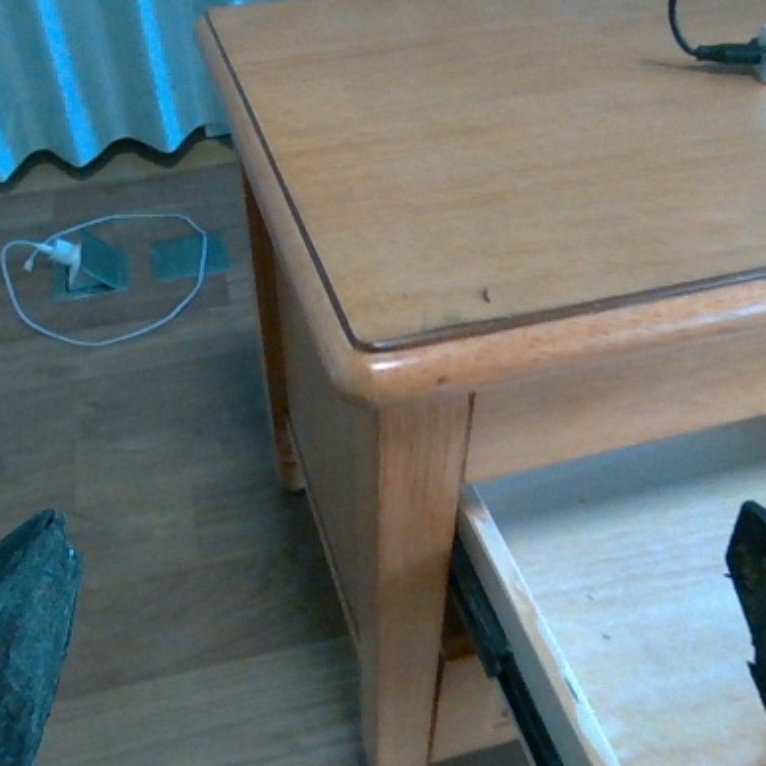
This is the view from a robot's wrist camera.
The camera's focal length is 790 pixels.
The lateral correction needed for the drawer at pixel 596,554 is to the right.
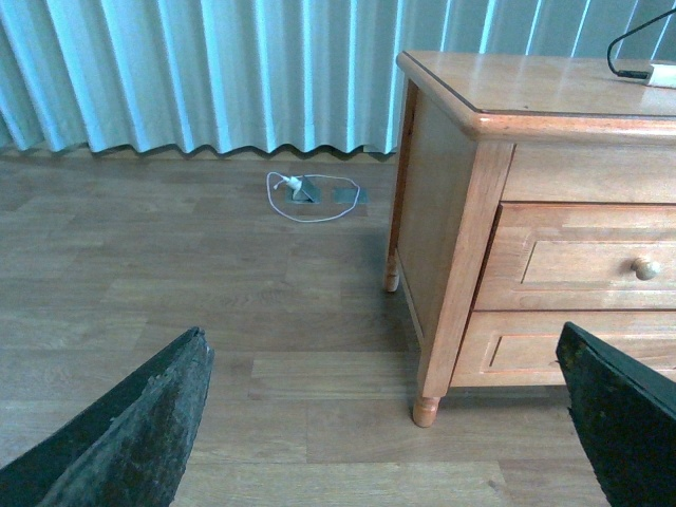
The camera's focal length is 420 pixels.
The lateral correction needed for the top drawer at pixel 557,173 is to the right.
